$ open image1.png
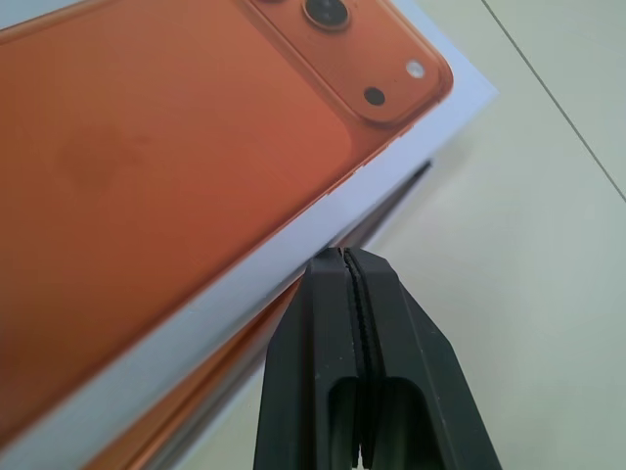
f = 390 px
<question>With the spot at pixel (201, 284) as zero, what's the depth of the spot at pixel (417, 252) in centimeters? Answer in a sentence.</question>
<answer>The spot at pixel (417, 252) is farther by 7.5 cm.</answer>
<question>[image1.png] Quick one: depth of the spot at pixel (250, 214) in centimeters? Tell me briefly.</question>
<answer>Approximately 9.3 cm.</answer>
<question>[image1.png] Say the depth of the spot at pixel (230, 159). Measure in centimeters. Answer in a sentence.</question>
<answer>Its depth is about 9.7 cm.</answer>
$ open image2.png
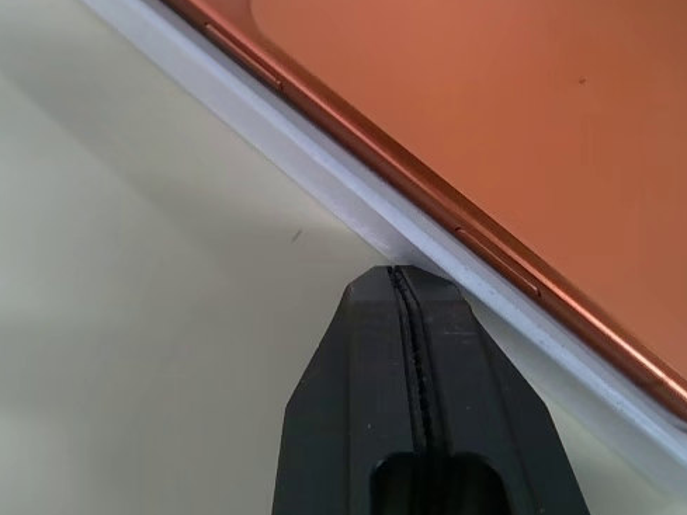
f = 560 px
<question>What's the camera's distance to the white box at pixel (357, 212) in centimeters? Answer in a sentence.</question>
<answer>Its depth is about 9.4 cm.</answer>
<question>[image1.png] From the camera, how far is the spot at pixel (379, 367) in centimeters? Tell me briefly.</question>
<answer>6.0 cm or so.</answer>
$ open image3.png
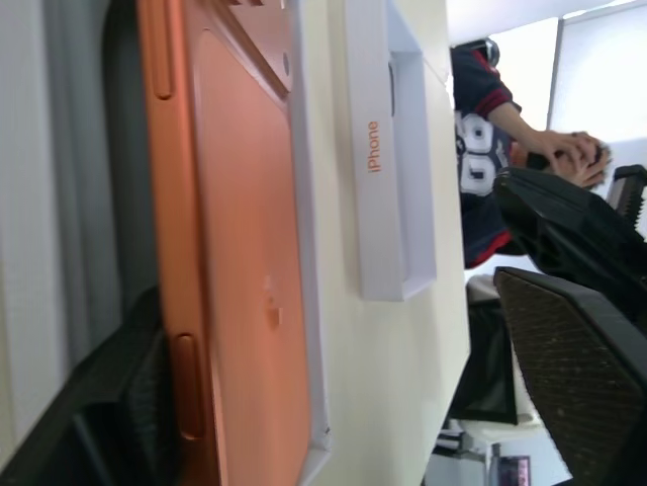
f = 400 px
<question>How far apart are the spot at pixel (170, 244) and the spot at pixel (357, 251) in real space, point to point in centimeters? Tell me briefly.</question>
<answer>Looks like 19.0 cm.</answer>
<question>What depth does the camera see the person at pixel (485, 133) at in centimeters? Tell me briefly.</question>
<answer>Looks like 96.6 cm.</answer>
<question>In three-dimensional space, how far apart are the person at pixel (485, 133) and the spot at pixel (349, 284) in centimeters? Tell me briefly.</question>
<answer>87.2 cm or so.</answer>
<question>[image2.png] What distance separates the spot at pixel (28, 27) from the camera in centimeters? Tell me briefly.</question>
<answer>Around 10.1 cm.</answer>
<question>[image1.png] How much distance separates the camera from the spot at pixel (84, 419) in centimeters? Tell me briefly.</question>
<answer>Looks like 7.4 cm.</answer>
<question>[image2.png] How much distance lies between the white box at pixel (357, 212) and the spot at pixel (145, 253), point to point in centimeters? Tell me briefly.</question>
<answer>3.8 cm or so.</answer>
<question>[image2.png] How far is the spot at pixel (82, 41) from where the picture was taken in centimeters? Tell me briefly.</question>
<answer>Around 10.2 cm.</answer>
